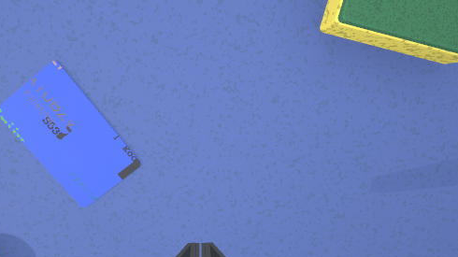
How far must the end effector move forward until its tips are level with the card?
0.048 m along the approach axis.
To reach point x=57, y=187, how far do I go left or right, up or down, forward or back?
It needs 0.100 m to the left, 0.020 m up and 0.049 m forward.
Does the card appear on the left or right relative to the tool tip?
That's left.
